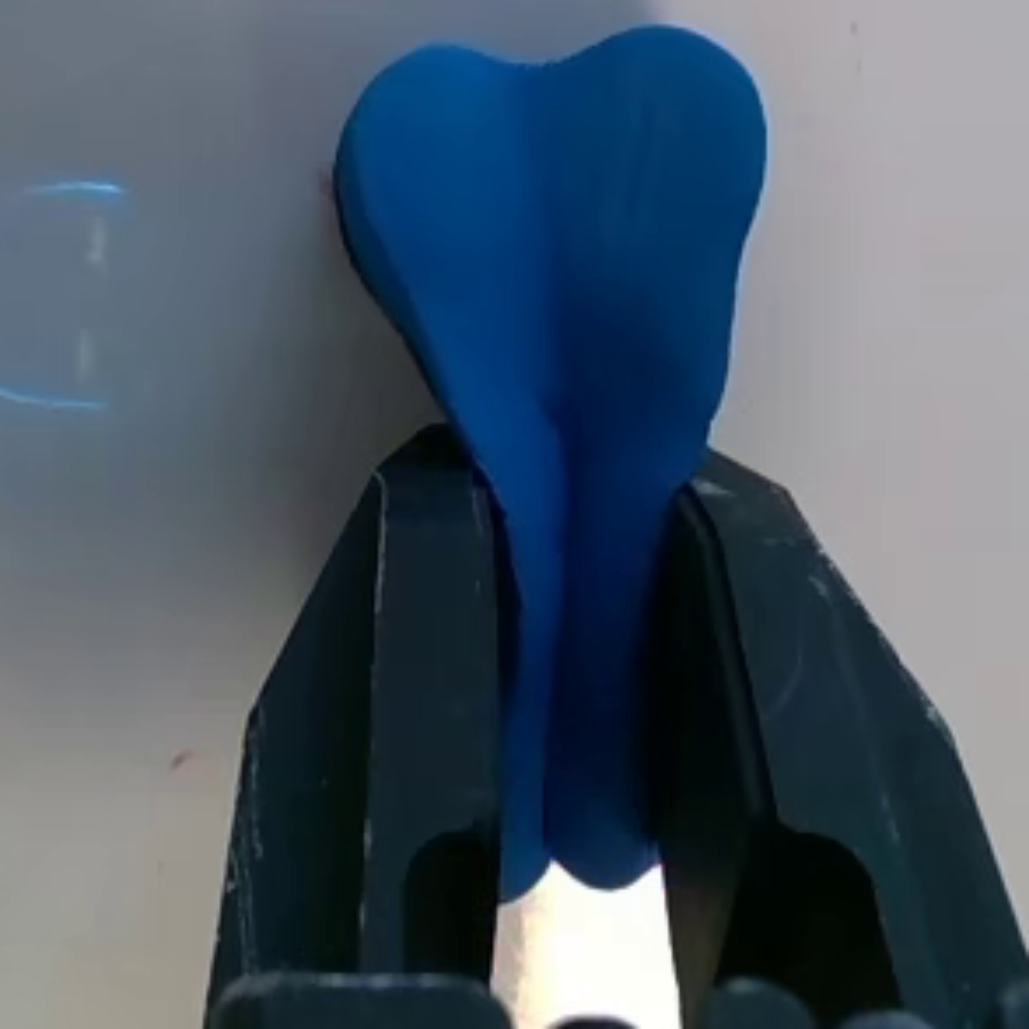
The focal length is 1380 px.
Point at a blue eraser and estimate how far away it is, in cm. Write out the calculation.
Position in the image: (547, 218)
Endpoints: (542, 65), (614, 888)
Span in the image = √((614 − 542)² + (888 − 65)²) = 826 px
Physical span ≈ 7.0 cm
Distance from the camera = focal length × physical span / span in the image = 1380 × 7.0 / 826 = 11.7 cm
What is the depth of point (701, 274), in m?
0.112
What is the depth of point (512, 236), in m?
0.112
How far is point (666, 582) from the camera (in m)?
0.113
